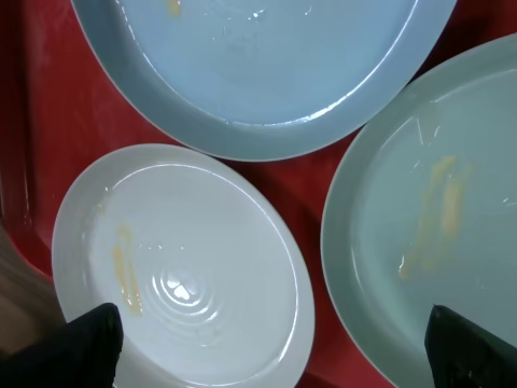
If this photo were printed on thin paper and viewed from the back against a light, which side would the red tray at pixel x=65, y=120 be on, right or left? right
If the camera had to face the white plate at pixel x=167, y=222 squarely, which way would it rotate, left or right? left
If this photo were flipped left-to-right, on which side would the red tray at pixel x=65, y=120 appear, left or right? right
